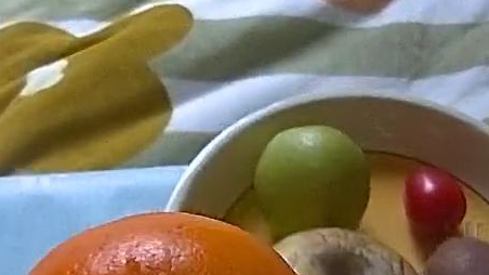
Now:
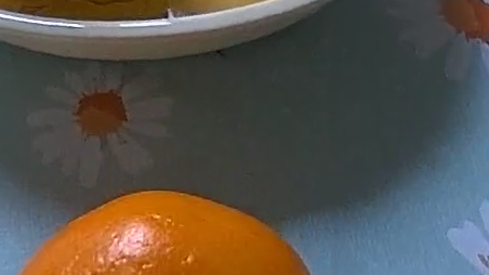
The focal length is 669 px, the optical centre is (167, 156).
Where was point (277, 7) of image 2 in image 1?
out of view
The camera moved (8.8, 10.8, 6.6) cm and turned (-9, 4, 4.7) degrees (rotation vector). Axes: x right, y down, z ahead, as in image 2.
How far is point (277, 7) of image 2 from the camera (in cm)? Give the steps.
Match in image 1: out of view, so can't triangulate
Estimated depth ≈ 15.9 cm
